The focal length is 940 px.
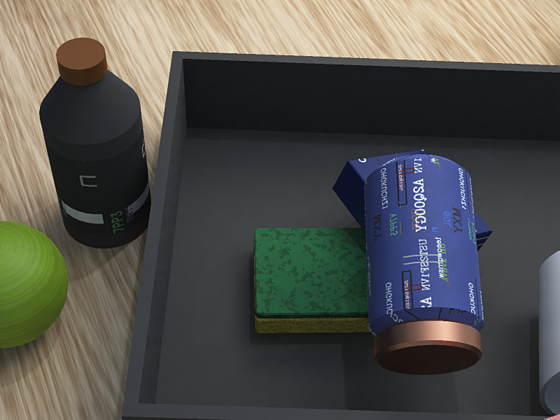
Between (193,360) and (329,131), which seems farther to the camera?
(329,131)

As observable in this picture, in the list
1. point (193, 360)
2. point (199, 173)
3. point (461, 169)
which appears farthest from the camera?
point (199, 173)

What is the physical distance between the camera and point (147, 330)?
54.2 centimetres

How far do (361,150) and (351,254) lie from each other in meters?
0.125

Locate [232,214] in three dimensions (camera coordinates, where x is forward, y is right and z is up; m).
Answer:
(0.693, -0.035, -0.003)

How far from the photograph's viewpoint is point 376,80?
0.708 meters

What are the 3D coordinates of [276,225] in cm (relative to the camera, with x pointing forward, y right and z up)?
(68.8, -0.2, -1.2)

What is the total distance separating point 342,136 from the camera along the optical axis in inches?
29.48

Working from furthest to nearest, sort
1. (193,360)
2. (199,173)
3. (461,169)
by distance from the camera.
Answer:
(199,173) > (193,360) > (461,169)

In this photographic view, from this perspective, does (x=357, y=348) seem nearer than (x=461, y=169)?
No

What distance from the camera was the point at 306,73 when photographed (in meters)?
0.704

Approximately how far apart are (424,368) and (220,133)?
28.4 centimetres

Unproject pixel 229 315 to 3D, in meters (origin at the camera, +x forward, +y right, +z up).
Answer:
(0.636, -0.034, -0.071)

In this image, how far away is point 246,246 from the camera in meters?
0.675

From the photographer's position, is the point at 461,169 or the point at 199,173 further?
the point at 199,173

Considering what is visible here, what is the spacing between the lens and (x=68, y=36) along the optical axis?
825 millimetres

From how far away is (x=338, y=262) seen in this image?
0.638 m

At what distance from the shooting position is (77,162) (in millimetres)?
607

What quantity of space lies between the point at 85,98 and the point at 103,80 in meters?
0.016

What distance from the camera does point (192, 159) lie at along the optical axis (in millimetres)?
728

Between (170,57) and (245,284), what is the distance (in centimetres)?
25.3

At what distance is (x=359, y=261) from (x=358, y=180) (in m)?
0.055

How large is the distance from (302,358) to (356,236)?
0.309 feet
